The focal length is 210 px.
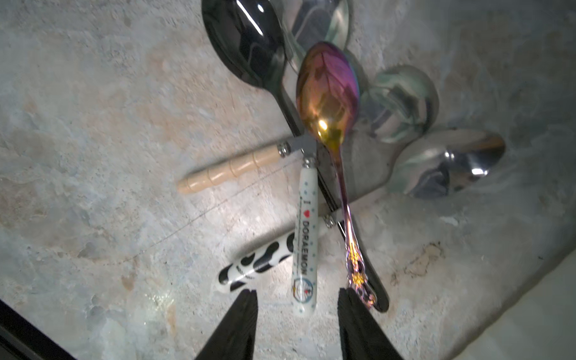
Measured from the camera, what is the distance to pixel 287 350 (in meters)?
0.168

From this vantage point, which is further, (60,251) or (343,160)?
(60,251)

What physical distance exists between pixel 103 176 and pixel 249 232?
0.355 feet

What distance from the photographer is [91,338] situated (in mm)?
186

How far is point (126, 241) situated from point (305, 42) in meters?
0.178

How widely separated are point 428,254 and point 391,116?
88mm

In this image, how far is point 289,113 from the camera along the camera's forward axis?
0.131 meters

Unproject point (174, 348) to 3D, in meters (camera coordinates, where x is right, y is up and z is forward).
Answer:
(-0.093, -0.129, 0.179)

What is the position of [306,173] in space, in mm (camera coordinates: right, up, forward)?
(11, 4, 126)

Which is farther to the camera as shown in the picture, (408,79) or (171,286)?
(171,286)

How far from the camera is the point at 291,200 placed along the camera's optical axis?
143 mm

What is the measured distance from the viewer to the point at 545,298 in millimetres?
136

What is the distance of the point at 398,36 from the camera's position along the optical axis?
11.7cm

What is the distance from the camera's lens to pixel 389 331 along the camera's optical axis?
0.503ft

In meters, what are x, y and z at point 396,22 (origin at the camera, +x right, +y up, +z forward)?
(0.060, 0.081, 0.116)

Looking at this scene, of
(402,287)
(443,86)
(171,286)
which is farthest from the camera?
(171,286)

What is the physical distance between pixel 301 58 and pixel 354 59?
3.0cm

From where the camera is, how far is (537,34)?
11.0 cm

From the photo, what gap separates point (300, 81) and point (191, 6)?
7.5 cm

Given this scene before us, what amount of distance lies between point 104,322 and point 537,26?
0.346m

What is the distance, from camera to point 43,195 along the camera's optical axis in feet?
0.522

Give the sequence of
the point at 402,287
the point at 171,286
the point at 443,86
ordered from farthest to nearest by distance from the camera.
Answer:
the point at 171,286 > the point at 402,287 > the point at 443,86
